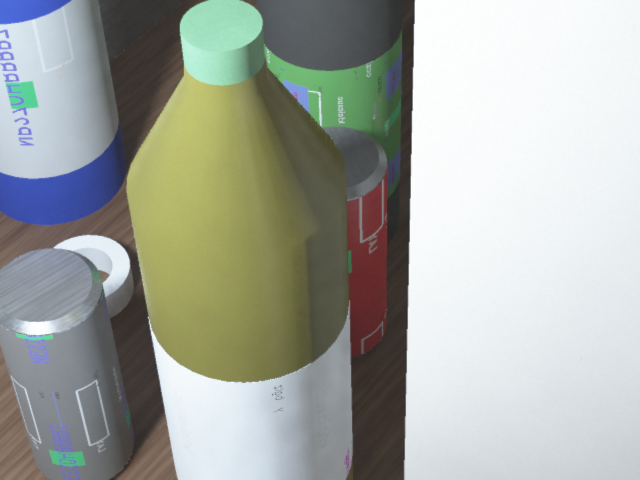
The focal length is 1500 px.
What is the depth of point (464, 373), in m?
0.46
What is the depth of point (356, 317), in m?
0.80
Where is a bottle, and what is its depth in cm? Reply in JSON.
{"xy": [245, 264], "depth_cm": 57.5}
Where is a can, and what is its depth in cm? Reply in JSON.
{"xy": [64, 365], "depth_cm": 70.1}
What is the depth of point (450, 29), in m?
0.36
